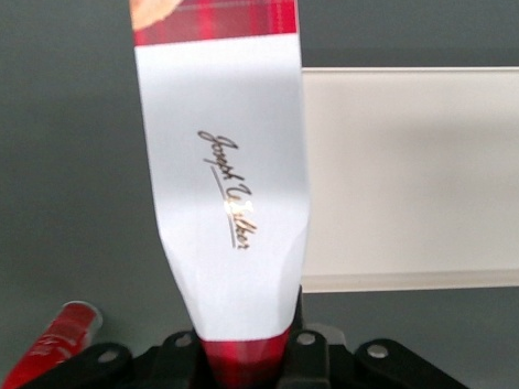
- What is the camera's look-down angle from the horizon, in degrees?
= 69
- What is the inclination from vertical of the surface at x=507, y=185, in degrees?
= 85
